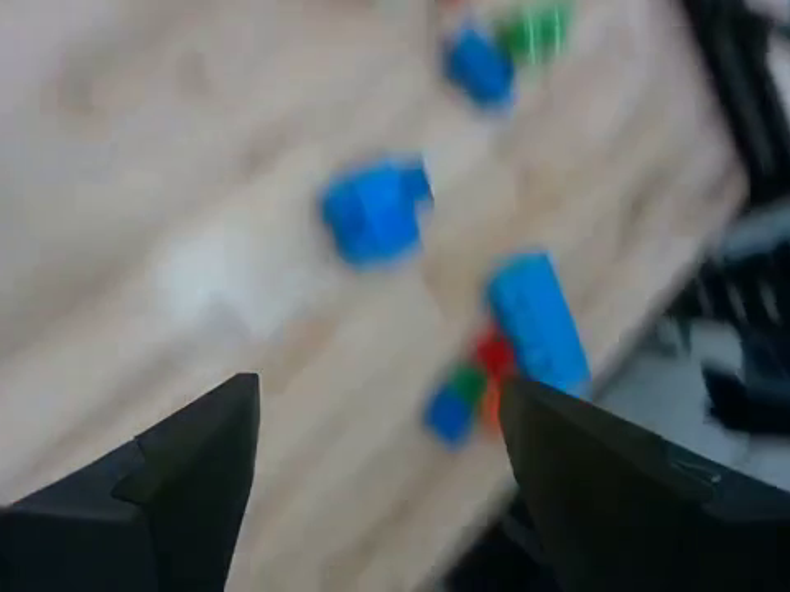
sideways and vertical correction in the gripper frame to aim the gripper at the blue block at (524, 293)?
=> right by 6.0 inches / down by 3.7 inches
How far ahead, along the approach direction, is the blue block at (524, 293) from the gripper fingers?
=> ~13.2 inches
